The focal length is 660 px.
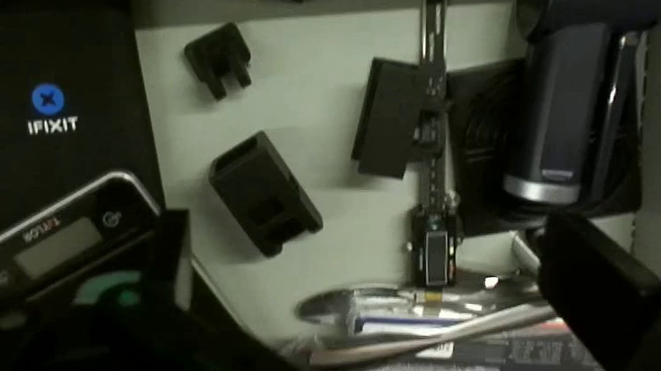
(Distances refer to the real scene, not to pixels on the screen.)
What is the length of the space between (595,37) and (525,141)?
78 millimetres

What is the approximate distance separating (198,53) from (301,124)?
0.091m

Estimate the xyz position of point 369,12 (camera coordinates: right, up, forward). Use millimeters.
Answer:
(26, 119, 453)

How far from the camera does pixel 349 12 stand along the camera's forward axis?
45.1 cm

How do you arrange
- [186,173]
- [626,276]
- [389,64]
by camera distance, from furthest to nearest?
[186,173] > [389,64] > [626,276]

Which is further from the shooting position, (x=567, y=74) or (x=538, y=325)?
(x=538, y=325)

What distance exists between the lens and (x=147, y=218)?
0.443 meters

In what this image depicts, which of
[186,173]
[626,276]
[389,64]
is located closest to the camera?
[626,276]

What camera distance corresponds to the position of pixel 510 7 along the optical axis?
0.462 metres

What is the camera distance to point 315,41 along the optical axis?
45.6 cm

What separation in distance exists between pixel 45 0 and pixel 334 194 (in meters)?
0.244

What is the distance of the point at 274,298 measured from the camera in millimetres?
517

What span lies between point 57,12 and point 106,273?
0.182 meters

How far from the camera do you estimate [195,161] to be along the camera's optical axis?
0.475 metres

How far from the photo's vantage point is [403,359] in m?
0.509

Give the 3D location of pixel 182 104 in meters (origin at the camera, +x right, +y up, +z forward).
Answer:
(-0.106, 0.058, 0.461)

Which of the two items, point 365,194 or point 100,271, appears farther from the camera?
point 365,194

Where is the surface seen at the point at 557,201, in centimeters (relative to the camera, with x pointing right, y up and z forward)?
(14.6, -0.9, 45.3)

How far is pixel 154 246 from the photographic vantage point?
13.4 centimetres

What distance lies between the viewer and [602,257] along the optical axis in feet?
0.472

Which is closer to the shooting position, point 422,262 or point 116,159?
point 116,159

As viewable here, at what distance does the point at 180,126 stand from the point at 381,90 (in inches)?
5.73

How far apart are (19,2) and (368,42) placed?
234 millimetres
